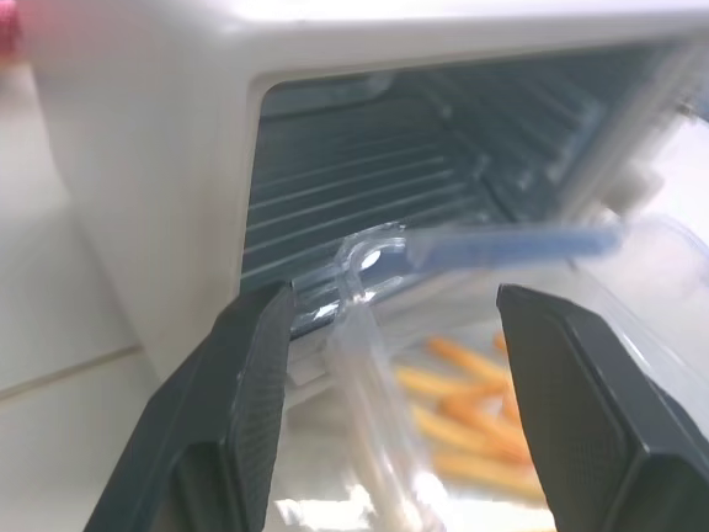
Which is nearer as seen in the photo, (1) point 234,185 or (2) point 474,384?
(1) point 234,185

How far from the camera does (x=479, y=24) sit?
118mm

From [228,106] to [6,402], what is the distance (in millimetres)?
182

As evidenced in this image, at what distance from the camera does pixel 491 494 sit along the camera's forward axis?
0.681 feet

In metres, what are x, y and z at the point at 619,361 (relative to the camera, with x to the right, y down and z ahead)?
(0.037, 0.013, 0.067)

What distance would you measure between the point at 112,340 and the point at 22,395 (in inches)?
1.58

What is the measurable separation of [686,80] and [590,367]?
0.754ft

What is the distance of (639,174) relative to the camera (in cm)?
28.7

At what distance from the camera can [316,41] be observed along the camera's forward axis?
98 millimetres

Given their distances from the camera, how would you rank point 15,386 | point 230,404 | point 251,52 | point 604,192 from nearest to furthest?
1. point 230,404
2. point 251,52
3. point 15,386
4. point 604,192

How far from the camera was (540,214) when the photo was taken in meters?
0.306

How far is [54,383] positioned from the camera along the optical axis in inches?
8.26

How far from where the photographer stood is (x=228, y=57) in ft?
0.304

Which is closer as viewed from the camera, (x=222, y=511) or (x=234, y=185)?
(x=222, y=511)

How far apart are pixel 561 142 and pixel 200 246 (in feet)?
0.778

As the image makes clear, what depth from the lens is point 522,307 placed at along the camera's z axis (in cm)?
8.9

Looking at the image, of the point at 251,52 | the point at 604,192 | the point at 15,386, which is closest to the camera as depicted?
the point at 251,52

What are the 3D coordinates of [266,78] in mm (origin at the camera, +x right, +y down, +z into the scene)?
(-18, -38, 98)

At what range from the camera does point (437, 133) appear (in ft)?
1.178

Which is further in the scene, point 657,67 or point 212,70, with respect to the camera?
point 657,67

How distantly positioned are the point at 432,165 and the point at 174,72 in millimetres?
256

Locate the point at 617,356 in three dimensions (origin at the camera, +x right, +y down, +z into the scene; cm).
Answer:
(3.7, 1.3, 6.8)
